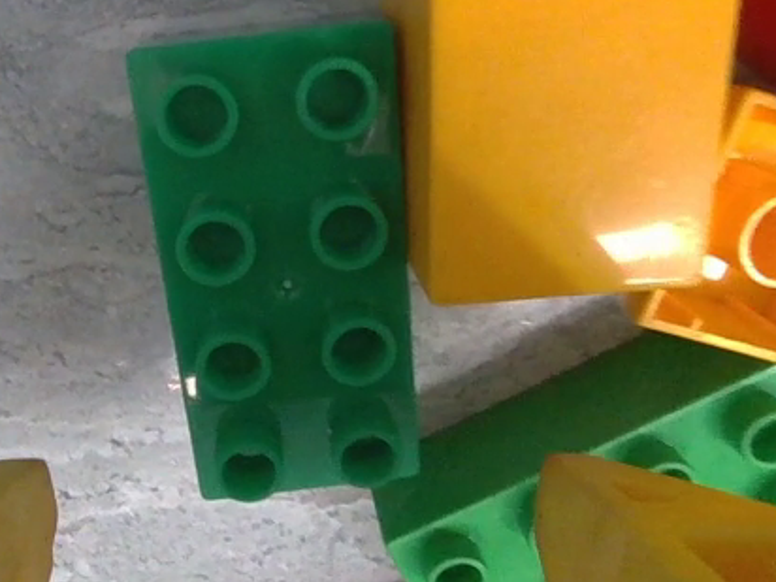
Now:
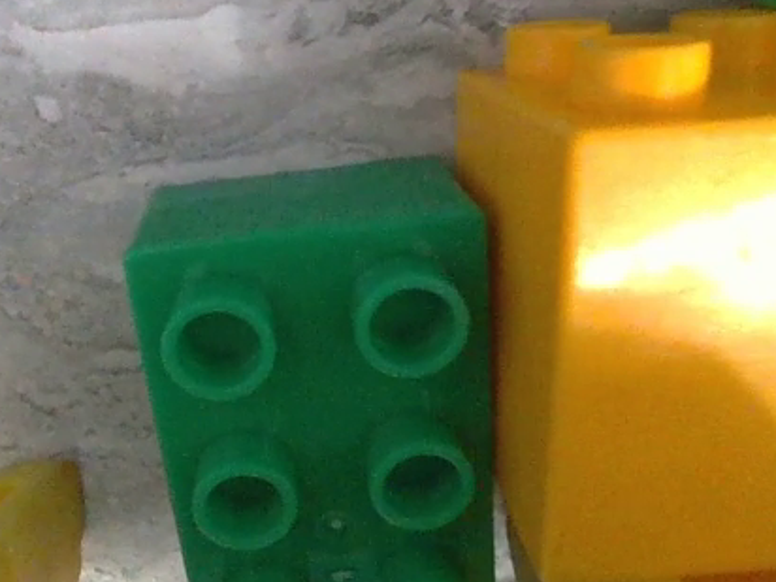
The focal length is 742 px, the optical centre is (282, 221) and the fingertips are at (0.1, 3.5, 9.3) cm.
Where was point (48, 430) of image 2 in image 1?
[59, 246]
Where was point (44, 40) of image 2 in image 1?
out of view
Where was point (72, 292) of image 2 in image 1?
[82, 125]
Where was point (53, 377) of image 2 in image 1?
[65, 199]
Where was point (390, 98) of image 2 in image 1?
out of view
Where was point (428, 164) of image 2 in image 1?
[359, 15]
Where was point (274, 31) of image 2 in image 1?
out of view
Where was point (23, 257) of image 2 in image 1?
[43, 95]
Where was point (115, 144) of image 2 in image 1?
[118, 1]
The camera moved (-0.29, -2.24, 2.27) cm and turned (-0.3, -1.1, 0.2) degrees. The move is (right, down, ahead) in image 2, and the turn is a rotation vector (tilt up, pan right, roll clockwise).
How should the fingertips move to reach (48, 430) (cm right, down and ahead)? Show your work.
In image 1: (59, 246)
Lens distortion: small
Without the rotation = (59, 246) rotated by (0.3, 1.1, -0.2) degrees = (75, 243)
Parallax in y = 243 - 430 = -187 px
Pixels from centre = 243 - 221 = 22 px
Depth = (focal length * move down - pixels from centre * move ahead) / parallax = (742 * (-2.24) - 22 * 2.27) / (-187) = (-1662.08 - 49.94) / (-187) = -1712.02 / (-187) = 9.2 cm
Right of the camera = (x - centre x) * depth / focal length = (48 - 282) * 9.2 / 742 = -2.9 cm
Down from the camera = (y - centre y) * depth / focal length = (430 - 221) * 9.2 / 742 = 2.6 cm
Offset = (right, down, depth) - fingertips = (-2.9, 2.6, 9.2) - (0.1, 3.5, 9.3) = (-3.0, -0.9, -0.1) cm
Would closing now pinch that exact spot? maybe
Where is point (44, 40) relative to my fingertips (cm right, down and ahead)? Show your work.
In image 1: out of view, so can't triangulate
Depth ~ 7.6 cm
Right of the camera = (x - centre x) * depth / focal length = (44 - 282) * 7.6 / 742 = -2.4 cm
Down from the camera = (y - centre y) * depth / focal length = (40 - 221) * 7.6 / 742 = -1.9 cm
Offset = (right, down, depth) - fingertips = (-2.4, -1.9, 7.6) - (0.1, 3.5, 9.3) = (-2.5, -5.4, -1.7) cm
Would closing now pinch that exact spot? no
